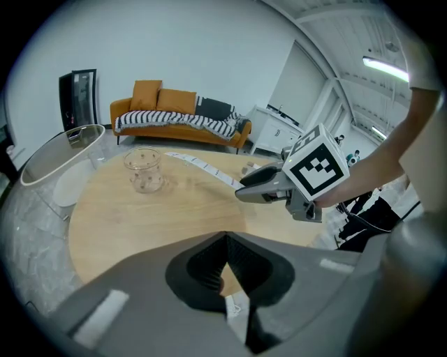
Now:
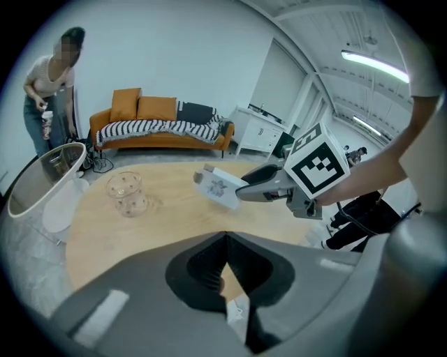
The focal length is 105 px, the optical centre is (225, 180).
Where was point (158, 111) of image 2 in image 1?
[178, 104]
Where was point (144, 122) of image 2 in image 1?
[164, 113]
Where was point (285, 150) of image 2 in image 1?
moved
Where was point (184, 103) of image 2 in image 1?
[203, 98]
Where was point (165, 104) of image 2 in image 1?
[185, 98]
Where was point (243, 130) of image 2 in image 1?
[260, 129]
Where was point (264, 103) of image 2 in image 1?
[283, 105]
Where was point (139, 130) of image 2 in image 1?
[158, 120]
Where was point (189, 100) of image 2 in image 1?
[209, 96]
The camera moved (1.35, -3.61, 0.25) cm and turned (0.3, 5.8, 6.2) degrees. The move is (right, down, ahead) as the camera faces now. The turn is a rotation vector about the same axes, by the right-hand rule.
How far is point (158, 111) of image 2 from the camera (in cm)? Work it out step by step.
Same point in image 1: (178, 104)
Lens distortion: too large to triangulate
Estimated depth ≈ 111.0 cm
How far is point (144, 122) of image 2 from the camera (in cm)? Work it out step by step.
Same point in image 1: (164, 113)
Lens distortion: too large to triangulate
Estimated depth ≈ 97.8 cm
